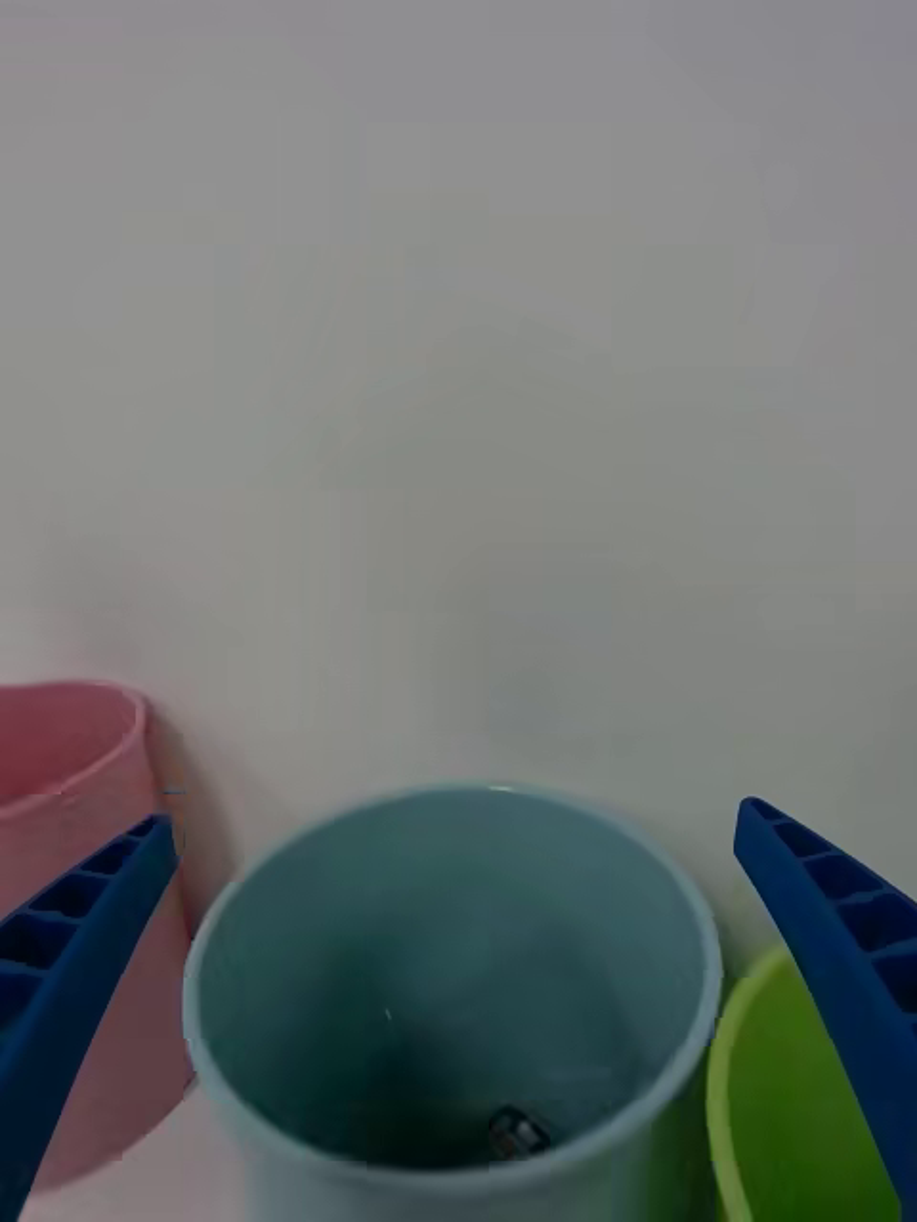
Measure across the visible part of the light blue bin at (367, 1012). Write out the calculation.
Physical size ~ 15.4 cm
Edges: (186, 1004), (715, 1004)
Size in pixels = 715 - 186 = 529 px
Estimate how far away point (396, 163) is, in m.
0.263
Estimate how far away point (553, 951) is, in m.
0.320
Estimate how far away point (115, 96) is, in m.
0.312
